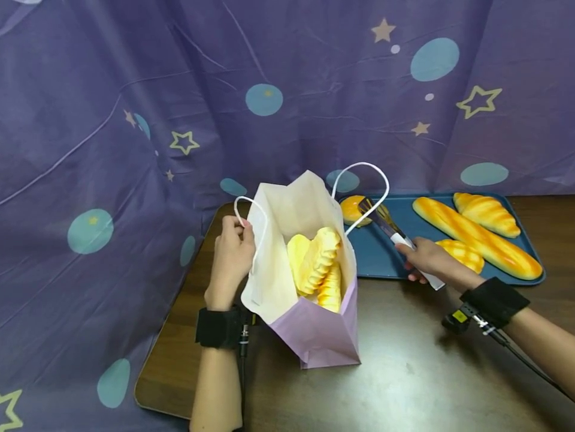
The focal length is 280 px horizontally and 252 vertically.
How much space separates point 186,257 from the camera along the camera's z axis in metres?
0.677

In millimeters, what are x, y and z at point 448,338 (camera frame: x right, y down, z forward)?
(284, 241, 520)

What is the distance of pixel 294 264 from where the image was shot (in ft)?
1.991

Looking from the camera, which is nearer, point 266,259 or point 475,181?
point 266,259

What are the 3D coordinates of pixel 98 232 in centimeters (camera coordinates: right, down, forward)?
(-27.1, 2.7, 38.3)

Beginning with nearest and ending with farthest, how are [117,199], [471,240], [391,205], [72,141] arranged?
[72,141] < [117,199] < [471,240] < [391,205]

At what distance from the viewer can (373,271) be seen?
63.2cm

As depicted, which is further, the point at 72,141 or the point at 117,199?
the point at 117,199

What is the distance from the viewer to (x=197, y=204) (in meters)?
0.801

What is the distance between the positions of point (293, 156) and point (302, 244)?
254mm

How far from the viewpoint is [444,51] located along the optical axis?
48.2cm

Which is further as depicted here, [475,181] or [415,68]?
[475,181]

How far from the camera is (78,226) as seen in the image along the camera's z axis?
347 mm

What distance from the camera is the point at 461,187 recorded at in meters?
0.727

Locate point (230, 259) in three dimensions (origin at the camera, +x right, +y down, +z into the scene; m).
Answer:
(-0.084, 0.070, 0.407)

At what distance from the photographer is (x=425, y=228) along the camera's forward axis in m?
0.671

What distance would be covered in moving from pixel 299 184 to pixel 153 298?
0.394 m

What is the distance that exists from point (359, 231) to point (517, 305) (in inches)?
13.75

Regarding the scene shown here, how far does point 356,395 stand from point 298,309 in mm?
249

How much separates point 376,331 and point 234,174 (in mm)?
540

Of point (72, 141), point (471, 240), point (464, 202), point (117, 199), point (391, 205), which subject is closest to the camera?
point (72, 141)

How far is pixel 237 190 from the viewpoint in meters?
0.832

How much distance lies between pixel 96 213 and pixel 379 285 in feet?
1.803
